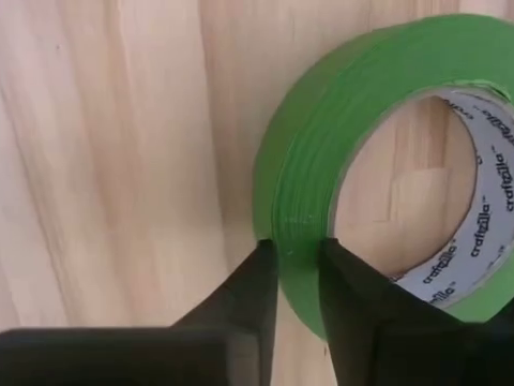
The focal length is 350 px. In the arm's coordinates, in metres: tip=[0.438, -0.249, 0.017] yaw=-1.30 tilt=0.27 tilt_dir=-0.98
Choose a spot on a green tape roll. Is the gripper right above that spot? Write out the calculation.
Green tape roll: pixel (409, 161)
Where the gripper would land: (298, 254)
Error right in the image: about 0.052 m
Error up in the image: about 0.024 m
Image right, in the arm's axes = (cos(yaw), sin(yaw)) = (cos(-1.30), sin(-1.30)) = (0.267, -0.964)
Image up, in the arm's axes = (-sin(yaw), cos(yaw)) = (0.964, 0.267)
Move = error right * image right + error up * image up = 0.052 * (0.267, -0.964) + 0.024 * (0.964, 0.267) = (0.037, -0.044) m
Target = tip + move = (0.438, -0.249) + (0.037, -0.044) = (0.475, -0.293) m
Distance to move = sqrt(0.037^2 + (-0.044)^2) = 0.057 m
Lined up (within 0.02 m)? 0.057 >= 0.02, so no
